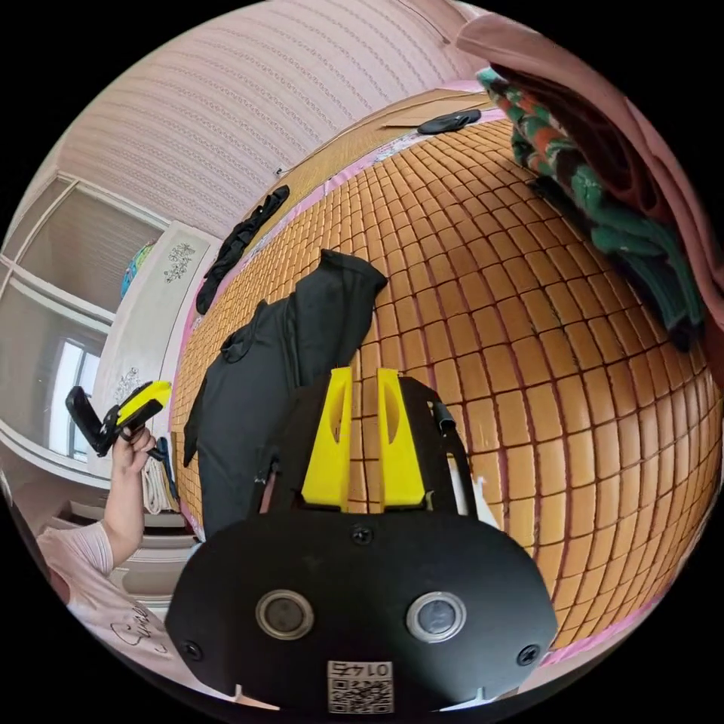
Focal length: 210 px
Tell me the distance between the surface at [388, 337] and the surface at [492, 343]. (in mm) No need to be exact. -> 96
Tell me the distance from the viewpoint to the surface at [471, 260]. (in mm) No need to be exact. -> 171
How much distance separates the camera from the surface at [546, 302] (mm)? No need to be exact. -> 124
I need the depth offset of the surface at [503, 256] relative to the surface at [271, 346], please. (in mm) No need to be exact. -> -170
